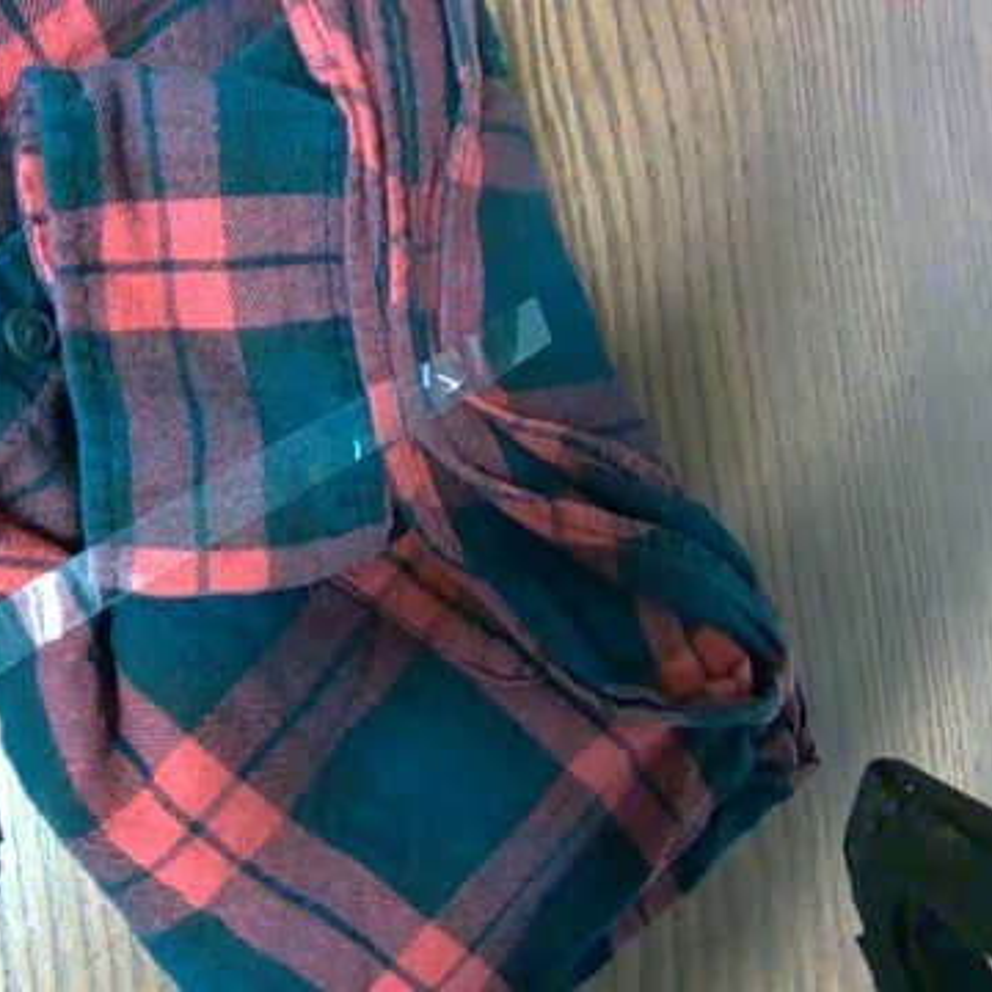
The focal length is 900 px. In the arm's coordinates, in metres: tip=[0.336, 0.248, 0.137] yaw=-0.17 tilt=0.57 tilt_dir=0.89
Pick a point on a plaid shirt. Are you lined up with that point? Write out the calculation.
Plaid shirt: pixel (318, 555)
Going straight down, the gripper lands at: (260, 673)
Error right in the image ~ 0.013 m
Error up in the image ~ 0.025 m
Image right, in the arm's axes = (cos(yaw), sin(yaw)) = (cos(-0.17), sin(-0.17)) = (0.986, -0.169)
Image up, in the arm's axes = (-sin(yaw), cos(yaw)) = (0.169, 0.986)
Move = error right * image right + error up * image up = 0.013 * (0.986, -0.169) + 0.025 * (0.169, 0.986) = (0.017, 0.022) m
New position = tip + move = (0.336, 0.248) + (0.017, 0.022) = (0.353, 0.270) m
Distance to move = sqrt(0.017**2 + 0.022**2) = 0.028 m
Lined up (within 0.02 m)? 0.028 >= 0.02, so no
